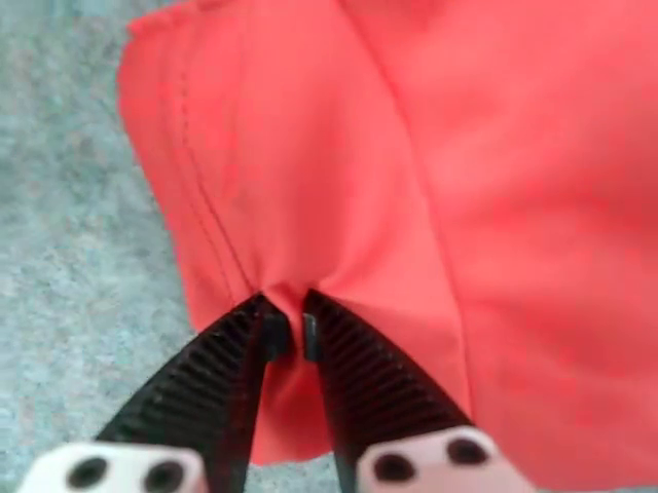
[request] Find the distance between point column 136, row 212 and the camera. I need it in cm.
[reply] 11.4 centimeters.
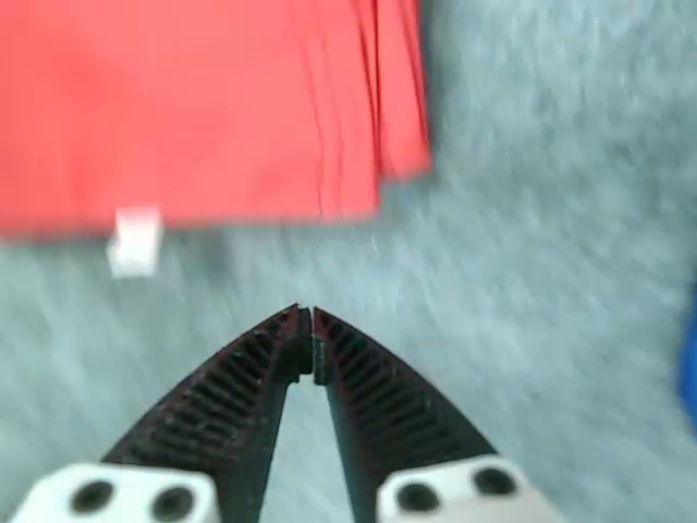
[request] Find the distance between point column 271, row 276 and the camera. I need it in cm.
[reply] 18.7 centimeters.
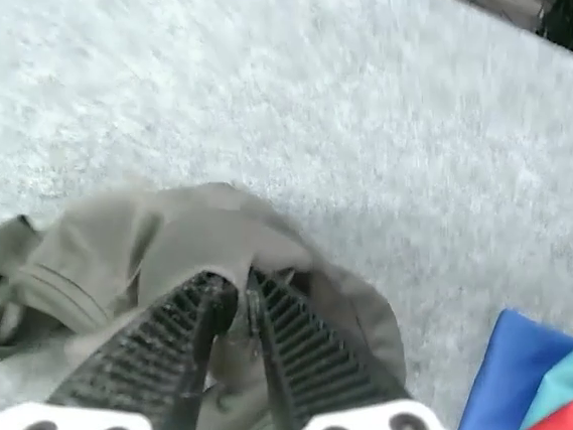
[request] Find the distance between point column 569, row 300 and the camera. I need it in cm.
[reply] 30.4 centimeters.
